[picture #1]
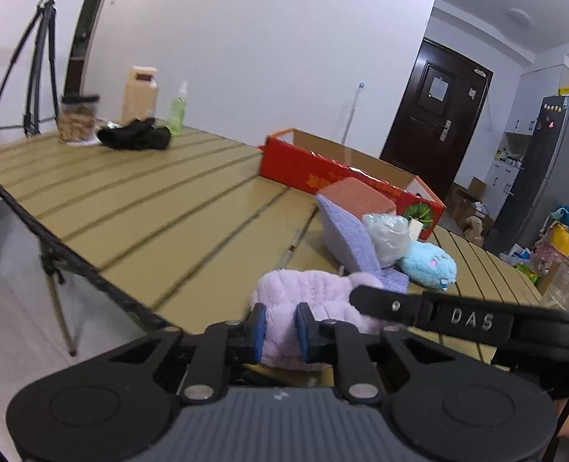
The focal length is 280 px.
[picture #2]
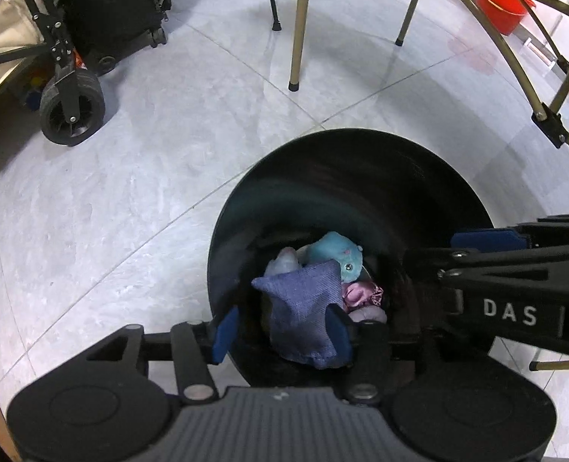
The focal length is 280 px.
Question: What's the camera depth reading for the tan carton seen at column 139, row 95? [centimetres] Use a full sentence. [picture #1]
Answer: The depth of the tan carton seen at column 139, row 95 is 54.1 centimetres.

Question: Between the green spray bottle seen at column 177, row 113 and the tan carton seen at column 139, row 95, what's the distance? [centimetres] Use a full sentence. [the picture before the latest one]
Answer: Taking depth into account, the green spray bottle seen at column 177, row 113 and the tan carton seen at column 139, row 95 are 10.7 centimetres apart.

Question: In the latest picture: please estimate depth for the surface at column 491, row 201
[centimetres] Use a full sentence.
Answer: The surface at column 491, row 201 lies at roughly 49.7 centimetres from the camera.

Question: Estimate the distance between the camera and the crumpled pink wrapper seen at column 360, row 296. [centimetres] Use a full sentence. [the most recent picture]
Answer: The distance from the camera to the crumpled pink wrapper seen at column 360, row 296 is 38.8 centimetres.

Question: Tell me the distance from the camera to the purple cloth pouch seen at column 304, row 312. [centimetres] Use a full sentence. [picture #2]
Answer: The scene depth at the purple cloth pouch seen at column 304, row 312 is 29.4 centimetres.

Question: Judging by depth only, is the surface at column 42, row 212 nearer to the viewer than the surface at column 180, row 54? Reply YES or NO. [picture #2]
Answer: YES.

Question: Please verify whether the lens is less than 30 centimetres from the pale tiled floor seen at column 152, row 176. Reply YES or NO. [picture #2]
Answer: NO.

